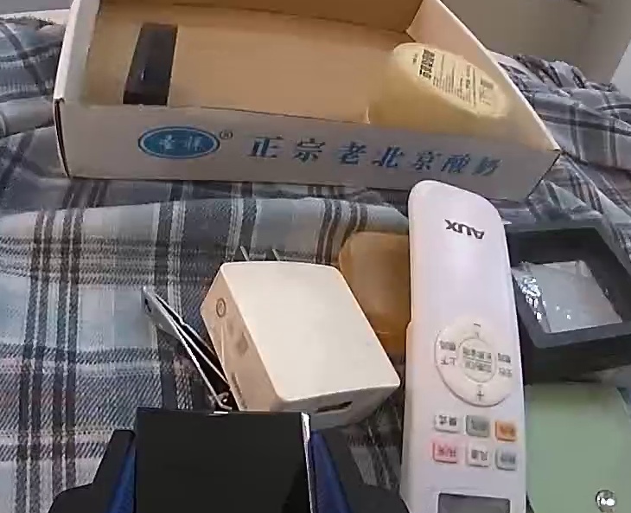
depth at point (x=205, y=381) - 15.0 cm
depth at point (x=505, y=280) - 17.8 cm
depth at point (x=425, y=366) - 14.9 cm
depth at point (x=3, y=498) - 11.1 cm
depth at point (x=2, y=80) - 22.1 cm
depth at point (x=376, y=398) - 14.9 cm
